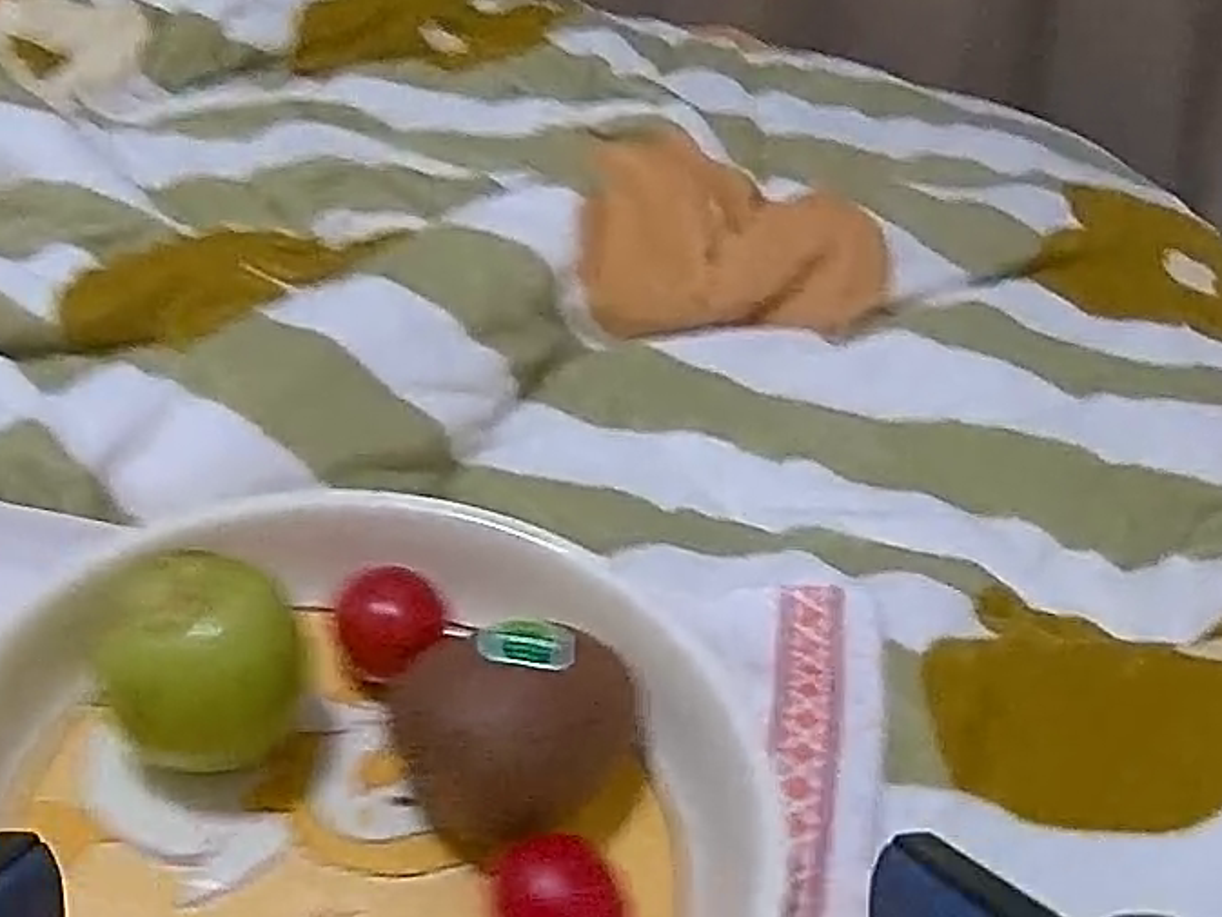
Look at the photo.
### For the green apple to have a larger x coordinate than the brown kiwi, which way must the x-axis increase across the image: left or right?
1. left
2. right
1.

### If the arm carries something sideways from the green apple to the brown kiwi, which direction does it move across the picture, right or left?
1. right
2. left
1.

